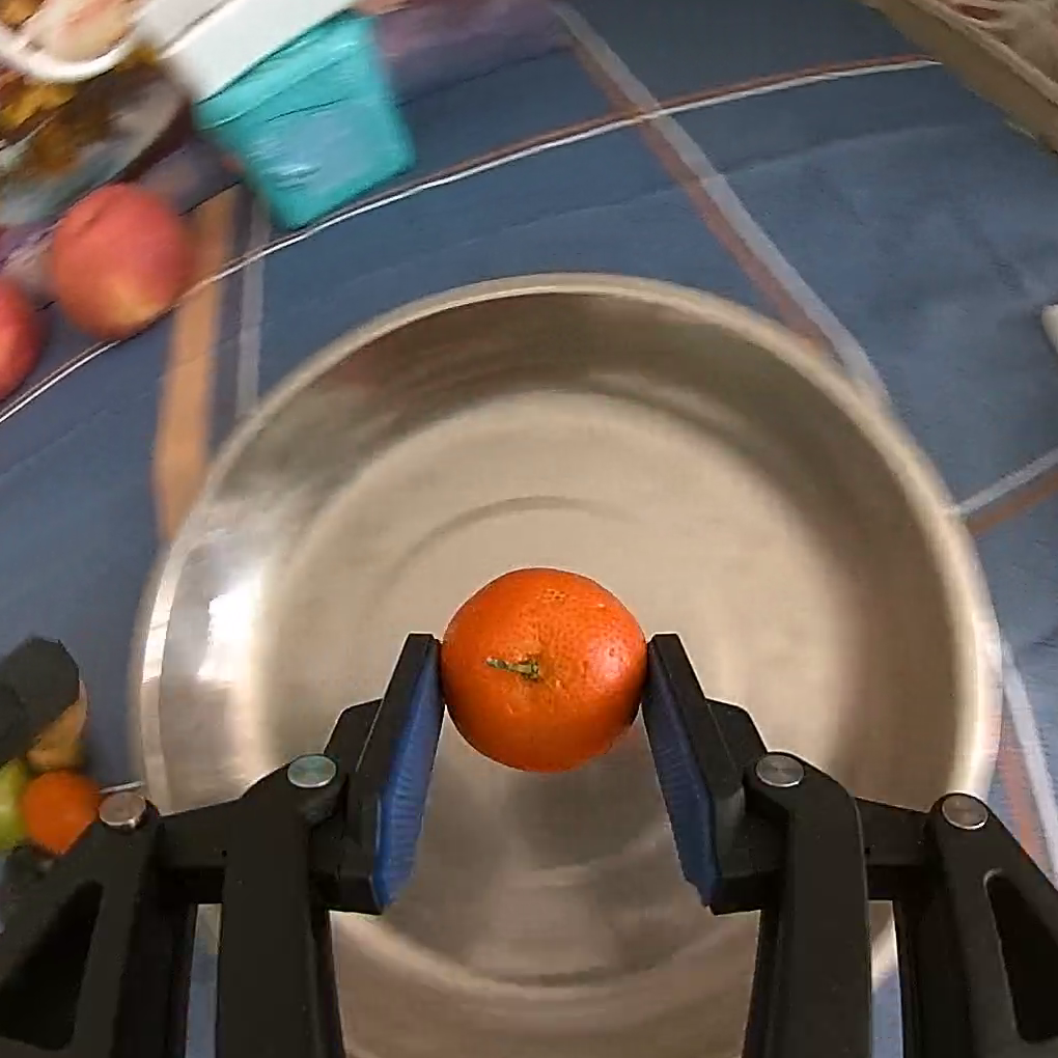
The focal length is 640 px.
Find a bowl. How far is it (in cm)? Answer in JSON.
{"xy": [747, 356], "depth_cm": 16.3}
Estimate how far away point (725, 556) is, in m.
0.17
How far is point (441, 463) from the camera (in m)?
0.20
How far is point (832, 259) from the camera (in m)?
0.20
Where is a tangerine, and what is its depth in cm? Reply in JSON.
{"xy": [544, 681], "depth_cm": 10.4}
